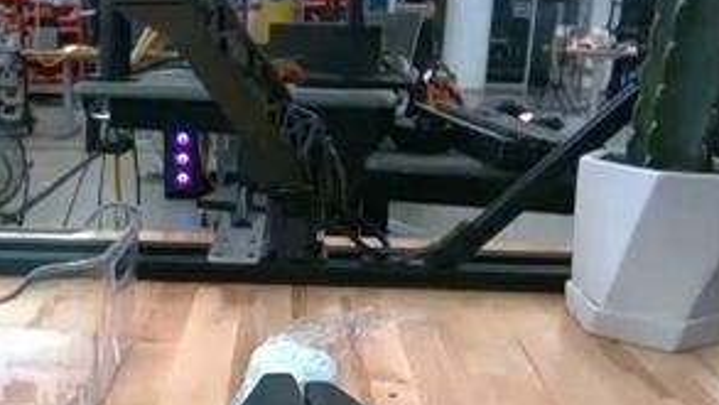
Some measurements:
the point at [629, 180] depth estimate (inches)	28.4
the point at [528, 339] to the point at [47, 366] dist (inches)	15.9
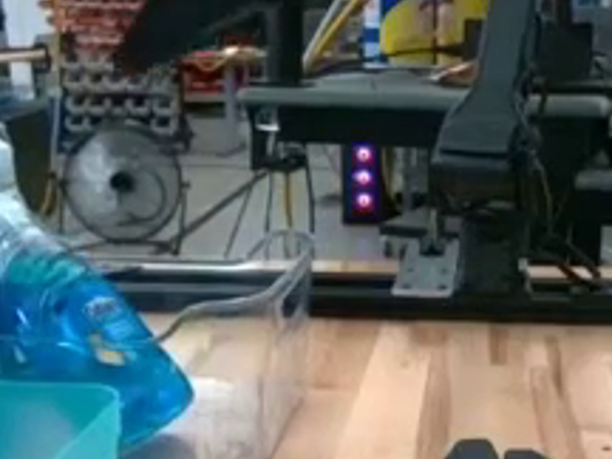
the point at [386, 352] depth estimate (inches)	27.1
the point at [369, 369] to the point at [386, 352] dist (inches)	1.3
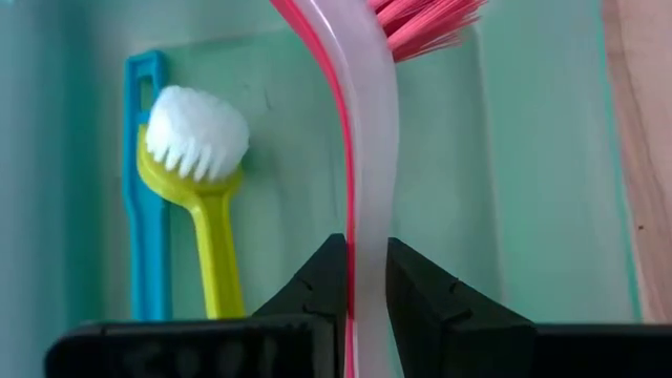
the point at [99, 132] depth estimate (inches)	6.9
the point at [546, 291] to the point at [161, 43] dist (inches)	9.2
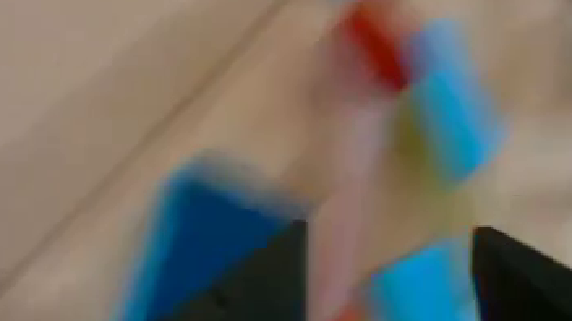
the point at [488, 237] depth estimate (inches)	3.7
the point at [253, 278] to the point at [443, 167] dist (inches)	9.4
